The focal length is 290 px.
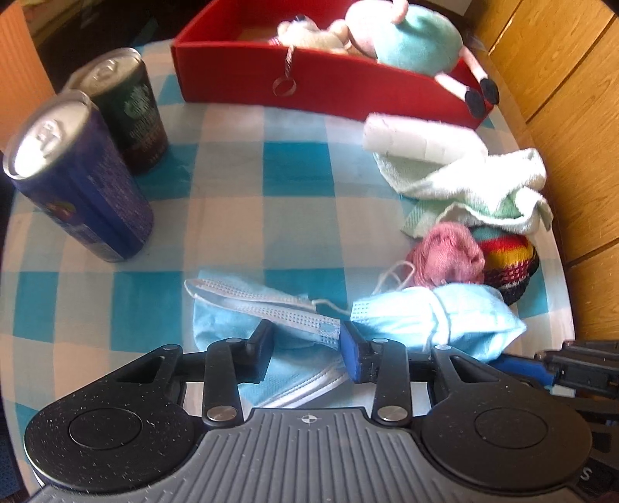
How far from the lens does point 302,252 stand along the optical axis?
199 millimetres

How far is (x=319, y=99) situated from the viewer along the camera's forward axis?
225 mm

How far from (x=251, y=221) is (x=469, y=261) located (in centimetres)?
14.8

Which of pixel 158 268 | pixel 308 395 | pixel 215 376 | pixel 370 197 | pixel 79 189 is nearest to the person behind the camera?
pixel 215 376

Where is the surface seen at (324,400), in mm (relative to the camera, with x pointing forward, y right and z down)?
(161, 10, 83)

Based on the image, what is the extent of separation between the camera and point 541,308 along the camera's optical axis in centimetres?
21.7

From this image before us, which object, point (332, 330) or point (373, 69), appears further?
point (373, 69)

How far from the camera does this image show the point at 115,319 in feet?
0.53

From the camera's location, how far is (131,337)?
16.2 centimetres

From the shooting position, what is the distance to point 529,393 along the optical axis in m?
0.06

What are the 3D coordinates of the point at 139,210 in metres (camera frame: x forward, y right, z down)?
(0.158, -0.107, -0.033)

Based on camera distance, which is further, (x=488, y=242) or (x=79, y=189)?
(x=488, y=242)

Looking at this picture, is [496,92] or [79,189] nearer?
[79,189]

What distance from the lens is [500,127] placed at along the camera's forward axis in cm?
28.3

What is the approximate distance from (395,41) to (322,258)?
181 millimetres

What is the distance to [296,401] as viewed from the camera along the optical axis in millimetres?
147

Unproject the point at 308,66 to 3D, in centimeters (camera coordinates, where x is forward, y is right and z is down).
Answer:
(19.0, 0.0, -15.4)

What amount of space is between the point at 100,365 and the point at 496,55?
1225mm

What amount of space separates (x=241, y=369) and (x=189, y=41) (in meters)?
0.26

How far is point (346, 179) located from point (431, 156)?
7.1 centimetres

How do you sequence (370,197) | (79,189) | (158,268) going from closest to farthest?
(79,189) → (158,268) → (370,197)

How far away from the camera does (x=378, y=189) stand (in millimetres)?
225

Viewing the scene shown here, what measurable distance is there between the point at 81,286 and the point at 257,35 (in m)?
0.34
